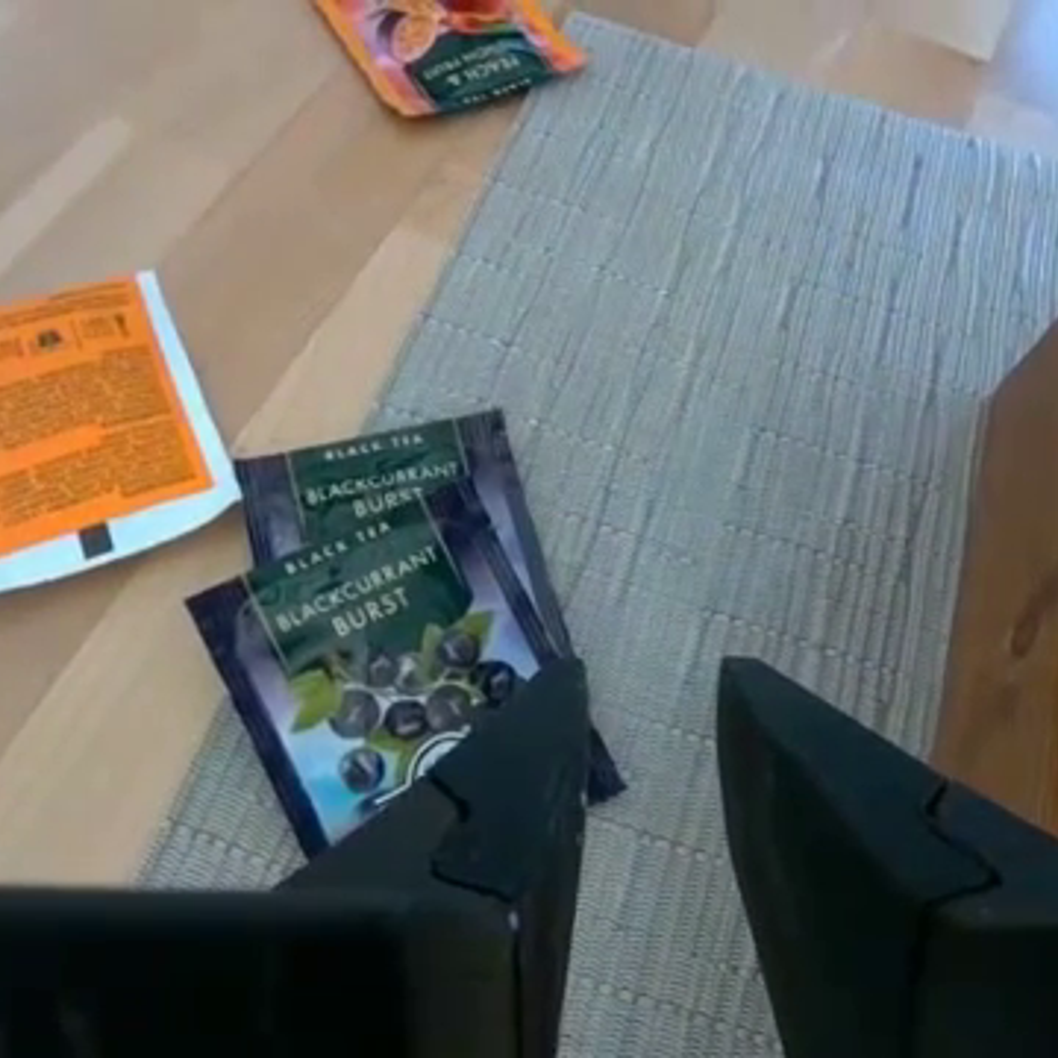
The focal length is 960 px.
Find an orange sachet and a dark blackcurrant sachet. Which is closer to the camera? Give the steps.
Orange sachet: pixel (448, 54), depth: about 30.6 cm
Dark blackcurrant sachet: pixel (374, 636), depth: about 19.8 cm
Compare the depths: 19.8 < 30.6
Answer: dark blackcurrant sachet
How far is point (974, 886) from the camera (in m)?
0.06
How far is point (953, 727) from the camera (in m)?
0.21
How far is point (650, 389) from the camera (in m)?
0.26
